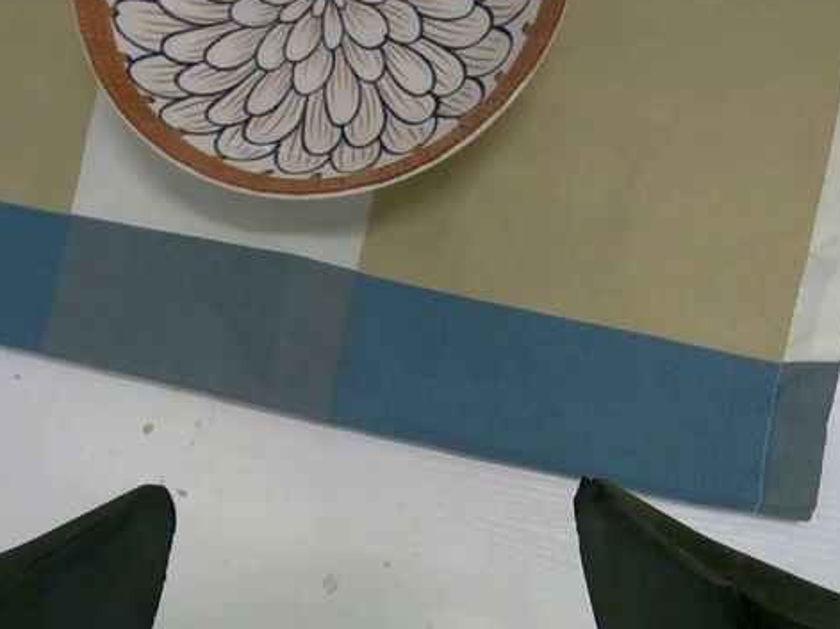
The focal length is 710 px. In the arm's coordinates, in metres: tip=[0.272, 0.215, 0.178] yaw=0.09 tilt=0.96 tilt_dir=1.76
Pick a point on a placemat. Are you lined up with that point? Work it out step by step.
Placemat: at (610, 294)
Spot straight below the gripper: (438, 481)
Error right in the picture ~ 0.073 m
Error up in the picture ~ 0.076 m
Picture right, in the arm's axes = (cos(yaw), sin(yaw)) = (cos(0.09), sin(0.09)) = (0.996, 0.090)
Picture up, in the arm's axes = (-sin(yaw), cos(yaw)) = (-0.090, 0.996)
Move = error right * picture right + error up * picture up = 0.073 * (0.996, 0.090) + 0.076 * (-0.090, 0.996) = (0.066, 0.082) m
Target = tip + move = (0.272, 0.215) + (0.066, 0.082) = (0.338, 0.297) m
Distance to move = sqrt(0.066**2 + 0.082**2) = 0.105 m
Lined up (within 0.02 m)? 0.105 >= 0.02, so no
